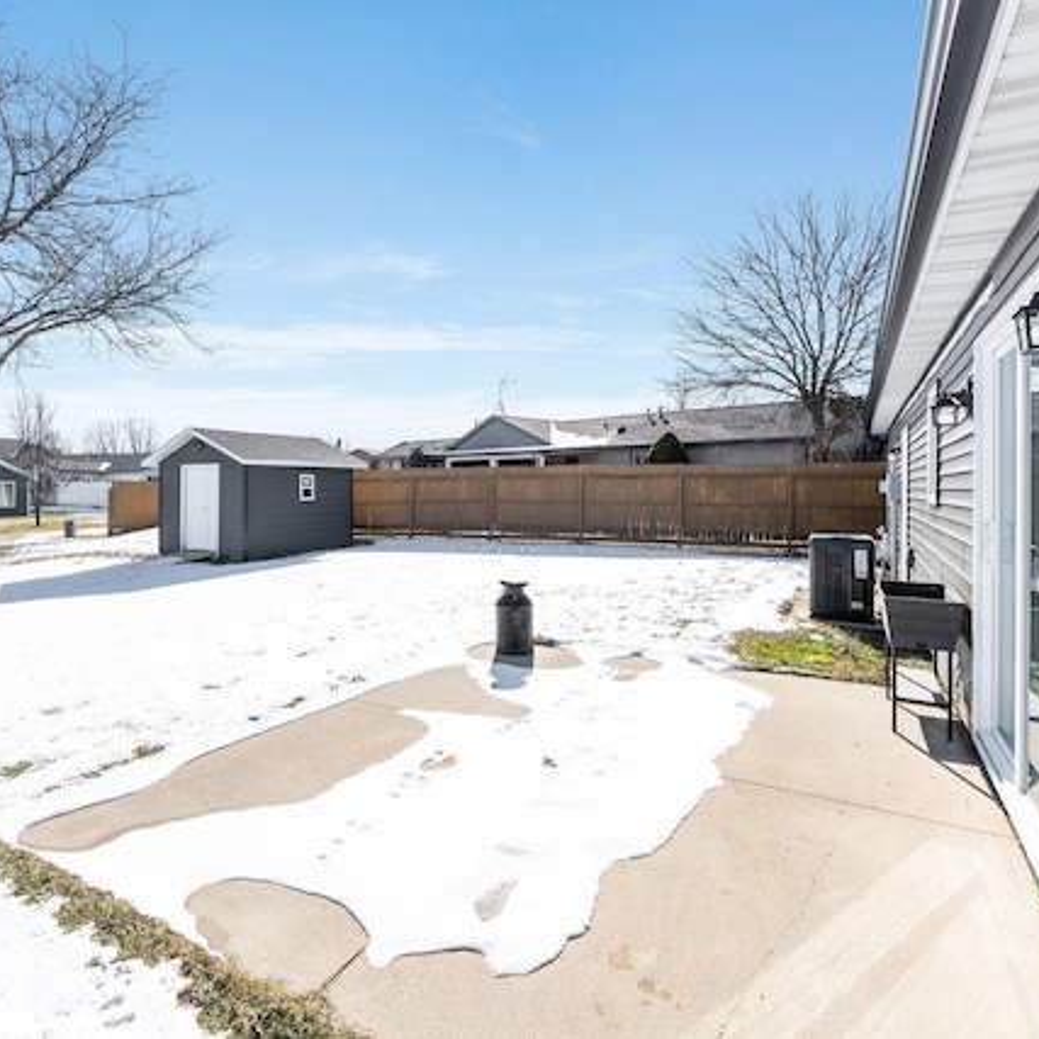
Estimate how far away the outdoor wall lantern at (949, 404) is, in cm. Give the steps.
Edge pixels: (969, 379), (937, 429)
Real size ≈ 38.5 cm
Apparent size = √((969 - 937)² + (429 - 379)²) = 59 px
Focal length ≈ 690 px
Depth = focal length · real size / apparent size = 690 · 38.5 / 59 = 450.3 cm
